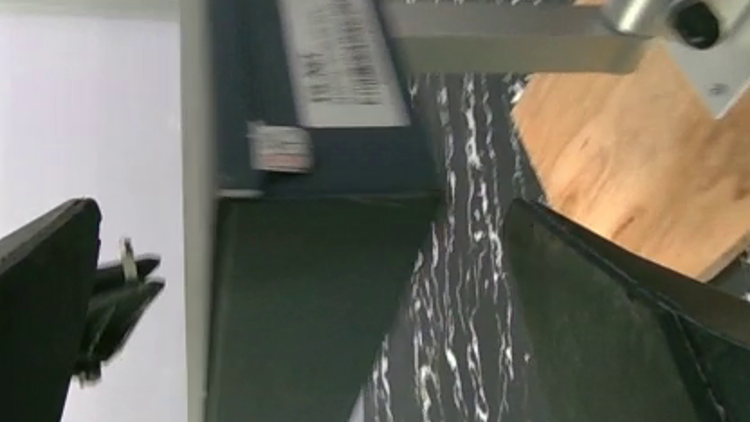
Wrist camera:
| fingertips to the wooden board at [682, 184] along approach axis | 16.3 cm |
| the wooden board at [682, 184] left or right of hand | Right |
